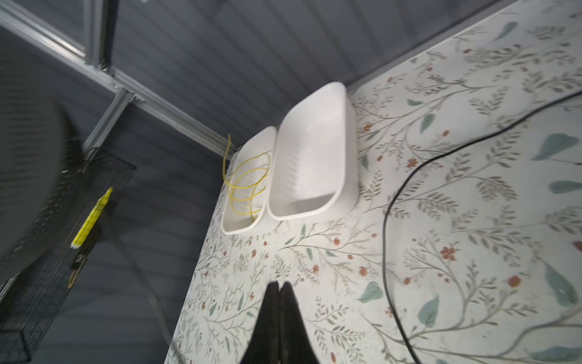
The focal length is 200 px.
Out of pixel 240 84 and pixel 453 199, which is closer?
pixel 453 199

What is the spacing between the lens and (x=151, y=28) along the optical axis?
0.46 m

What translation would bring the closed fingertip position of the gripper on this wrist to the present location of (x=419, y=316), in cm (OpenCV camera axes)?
(14.6, 8.5, 11.8)

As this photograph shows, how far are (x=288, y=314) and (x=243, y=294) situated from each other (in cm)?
40.5

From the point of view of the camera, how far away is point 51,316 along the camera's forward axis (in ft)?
1.52

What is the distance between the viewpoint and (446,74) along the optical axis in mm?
295

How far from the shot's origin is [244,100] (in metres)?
0.60

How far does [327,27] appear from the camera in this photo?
38.2cm

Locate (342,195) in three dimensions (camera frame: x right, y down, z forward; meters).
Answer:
(0.084, 0.022, 0.275)

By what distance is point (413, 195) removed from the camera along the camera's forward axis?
26.2cm

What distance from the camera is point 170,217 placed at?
0.66 metres

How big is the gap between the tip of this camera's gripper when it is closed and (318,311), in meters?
0.24

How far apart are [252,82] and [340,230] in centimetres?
41.4

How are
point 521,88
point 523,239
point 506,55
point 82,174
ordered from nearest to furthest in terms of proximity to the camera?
point 82,174
point 523,239
point 521,88
point 506,55

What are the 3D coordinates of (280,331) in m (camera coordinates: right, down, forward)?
(0.000, 0.046, 0.065)

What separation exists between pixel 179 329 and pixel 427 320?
0.60 metres

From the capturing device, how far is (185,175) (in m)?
0.72

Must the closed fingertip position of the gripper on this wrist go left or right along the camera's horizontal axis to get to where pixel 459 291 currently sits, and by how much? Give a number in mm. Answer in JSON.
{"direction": "right", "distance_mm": 176}

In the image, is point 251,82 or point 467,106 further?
point 251,82

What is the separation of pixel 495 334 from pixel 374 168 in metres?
0.20

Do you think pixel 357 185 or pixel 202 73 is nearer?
pixel 357 185

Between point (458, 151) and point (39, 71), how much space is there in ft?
2.94

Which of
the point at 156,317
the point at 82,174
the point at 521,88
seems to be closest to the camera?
the point at 82,174

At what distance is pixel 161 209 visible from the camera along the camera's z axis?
650 mm

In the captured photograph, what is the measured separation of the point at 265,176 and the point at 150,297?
1.560 feet

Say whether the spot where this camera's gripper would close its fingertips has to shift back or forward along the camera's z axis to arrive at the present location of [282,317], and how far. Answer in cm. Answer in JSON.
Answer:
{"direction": "back", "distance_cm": 2.3}

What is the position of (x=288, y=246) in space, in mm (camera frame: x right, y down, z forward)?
(15, 122, 385)
